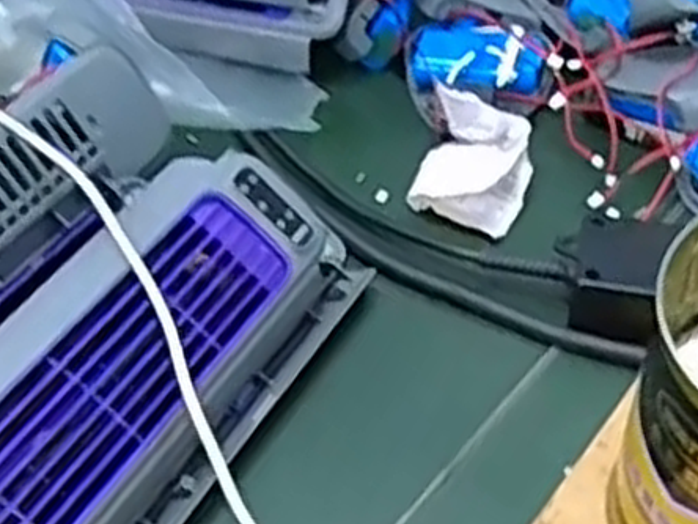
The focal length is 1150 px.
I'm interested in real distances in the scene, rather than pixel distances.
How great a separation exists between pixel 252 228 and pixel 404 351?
85 mm

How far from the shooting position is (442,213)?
1.812 ft

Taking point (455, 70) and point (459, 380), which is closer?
point (459, 380)

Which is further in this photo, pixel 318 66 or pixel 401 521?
pixel 318 66

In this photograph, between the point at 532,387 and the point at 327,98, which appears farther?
the point at 327,98

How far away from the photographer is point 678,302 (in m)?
0.410

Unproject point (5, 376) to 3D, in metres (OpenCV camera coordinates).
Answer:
(-0.119, 0.040, 0.414)

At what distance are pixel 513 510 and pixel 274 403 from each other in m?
0.109

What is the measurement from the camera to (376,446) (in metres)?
0.468

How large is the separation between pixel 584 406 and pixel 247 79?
0.843ft

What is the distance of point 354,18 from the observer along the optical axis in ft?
2.003

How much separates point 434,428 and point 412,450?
1.4cm

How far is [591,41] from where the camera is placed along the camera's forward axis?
0.599 metres

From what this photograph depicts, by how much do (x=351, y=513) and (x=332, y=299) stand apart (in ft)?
0.342

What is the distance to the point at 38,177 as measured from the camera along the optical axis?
1.644ft

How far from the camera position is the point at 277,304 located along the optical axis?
475 mm

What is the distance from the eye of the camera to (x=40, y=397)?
0.414 meters

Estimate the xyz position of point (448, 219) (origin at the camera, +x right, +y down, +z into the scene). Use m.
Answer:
(0.048, -0.020, 0.554)

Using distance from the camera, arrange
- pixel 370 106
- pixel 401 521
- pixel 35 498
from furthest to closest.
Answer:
pixel 370 106
pixel 401 521
pixel 35 498

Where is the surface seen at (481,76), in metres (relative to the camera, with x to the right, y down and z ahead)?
(0.068, -0.095, 0.590)

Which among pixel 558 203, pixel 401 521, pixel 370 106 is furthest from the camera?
pixel 370 106

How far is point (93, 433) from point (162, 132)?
17.4 centimetres

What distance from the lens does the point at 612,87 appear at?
0.582 metres
